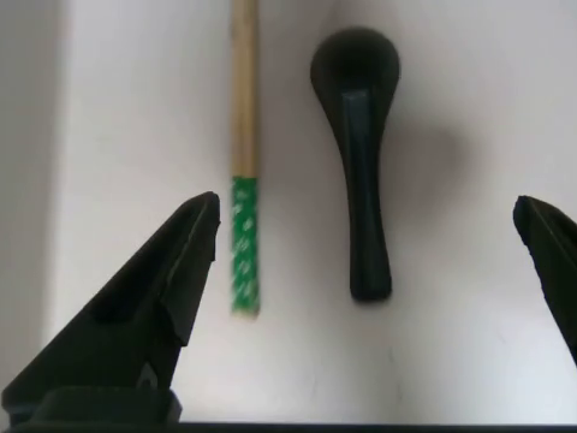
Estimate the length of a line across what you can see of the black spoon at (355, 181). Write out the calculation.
Actual span ≈ 14.0 cm
Endpoints: (355, 28), (355, 300)
Apparent span = 300 - 28 = 272 px
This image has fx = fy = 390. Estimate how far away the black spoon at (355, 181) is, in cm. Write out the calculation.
Distance from the camera = focal length · actual span / apparent span = 390 · 14.0 / 272 = 20.1 cm
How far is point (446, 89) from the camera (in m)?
0.21
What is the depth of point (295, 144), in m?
0.22
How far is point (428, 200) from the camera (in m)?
0.21
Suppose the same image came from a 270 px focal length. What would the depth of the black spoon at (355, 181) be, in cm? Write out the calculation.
Distance from the camera = focal length · actual span / apparent span = 270 · 14.0 / 272 = 13.9 cm
